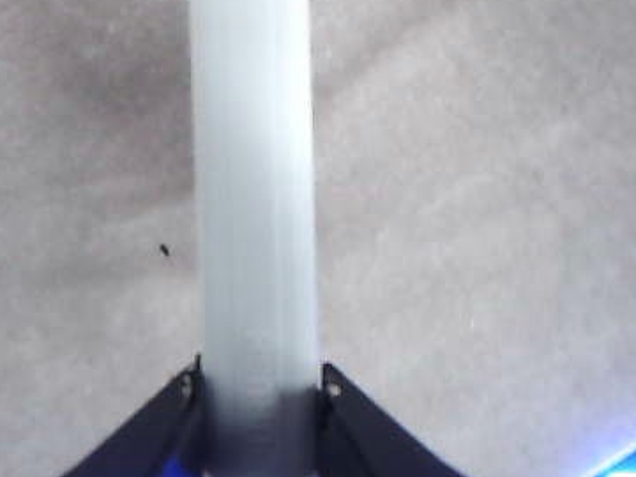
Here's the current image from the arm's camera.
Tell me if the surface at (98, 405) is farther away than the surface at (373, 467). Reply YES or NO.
YES
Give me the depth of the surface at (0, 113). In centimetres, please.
30.3 cm
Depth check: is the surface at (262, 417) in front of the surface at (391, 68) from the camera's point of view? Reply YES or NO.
YES
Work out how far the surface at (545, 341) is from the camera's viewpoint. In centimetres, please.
30.9 cm
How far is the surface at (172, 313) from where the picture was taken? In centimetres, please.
29.7 cm
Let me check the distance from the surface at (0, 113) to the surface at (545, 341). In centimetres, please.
22.5 cm
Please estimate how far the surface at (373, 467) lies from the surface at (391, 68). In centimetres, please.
24.4 cm
